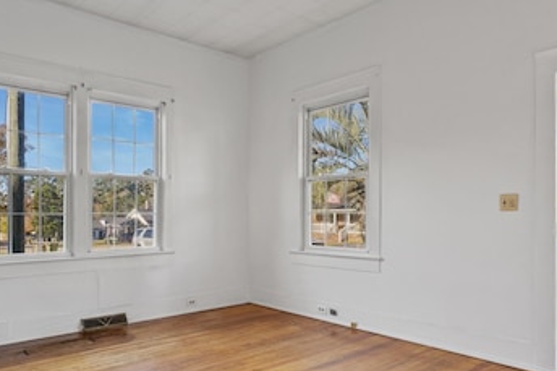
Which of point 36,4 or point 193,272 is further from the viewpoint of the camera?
point 193,272

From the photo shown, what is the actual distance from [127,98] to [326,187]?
233cm

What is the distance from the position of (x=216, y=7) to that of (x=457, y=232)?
295cm

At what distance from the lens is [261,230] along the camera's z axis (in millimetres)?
5382

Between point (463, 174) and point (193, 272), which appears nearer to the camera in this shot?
point (463, 174)

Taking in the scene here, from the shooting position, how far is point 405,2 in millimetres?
4208

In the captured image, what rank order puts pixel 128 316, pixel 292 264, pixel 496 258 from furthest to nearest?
pixel 292 264 → pixel 128 316 → pixel 496 258

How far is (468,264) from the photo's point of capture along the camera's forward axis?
3731 mm

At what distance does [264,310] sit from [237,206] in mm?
1302

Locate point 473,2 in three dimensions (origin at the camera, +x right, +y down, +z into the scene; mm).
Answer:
(1481, -1415, 3829)

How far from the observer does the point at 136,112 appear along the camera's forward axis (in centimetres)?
464

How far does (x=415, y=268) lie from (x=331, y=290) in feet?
3.15

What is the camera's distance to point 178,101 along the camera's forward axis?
4.93 metres

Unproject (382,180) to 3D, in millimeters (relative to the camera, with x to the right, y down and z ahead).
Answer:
(934, -28, 4304)

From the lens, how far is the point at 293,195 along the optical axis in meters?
5.10

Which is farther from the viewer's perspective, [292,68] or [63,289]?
[292,68]

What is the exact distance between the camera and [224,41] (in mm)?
5106

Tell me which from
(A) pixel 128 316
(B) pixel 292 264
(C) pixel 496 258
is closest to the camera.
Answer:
(C) pixel 496 258

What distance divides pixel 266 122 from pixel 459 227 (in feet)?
8.35

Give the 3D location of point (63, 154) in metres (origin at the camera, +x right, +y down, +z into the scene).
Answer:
(-2.07, -0.29, 3.98)

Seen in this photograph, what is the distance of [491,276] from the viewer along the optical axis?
11.8ft

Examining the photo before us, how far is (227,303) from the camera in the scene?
5212mm

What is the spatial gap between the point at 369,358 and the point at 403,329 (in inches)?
26.7
